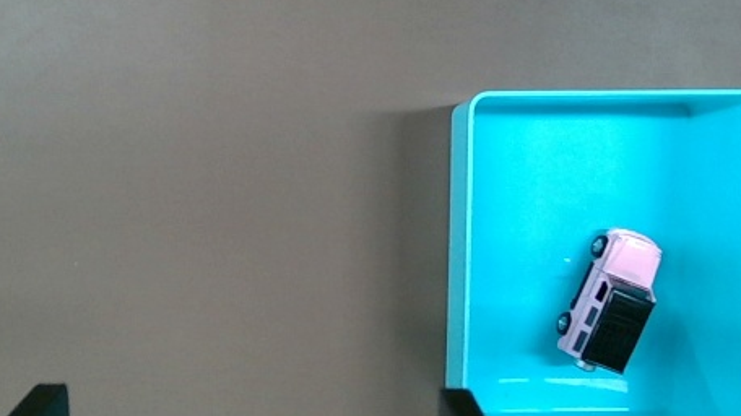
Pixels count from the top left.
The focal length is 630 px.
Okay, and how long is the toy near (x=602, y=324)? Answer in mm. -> 122 mm
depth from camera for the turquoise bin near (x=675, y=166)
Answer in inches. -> 21 in
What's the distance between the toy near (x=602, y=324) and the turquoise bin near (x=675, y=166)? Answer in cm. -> 15 cm
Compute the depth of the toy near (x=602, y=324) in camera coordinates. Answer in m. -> 0.52 m
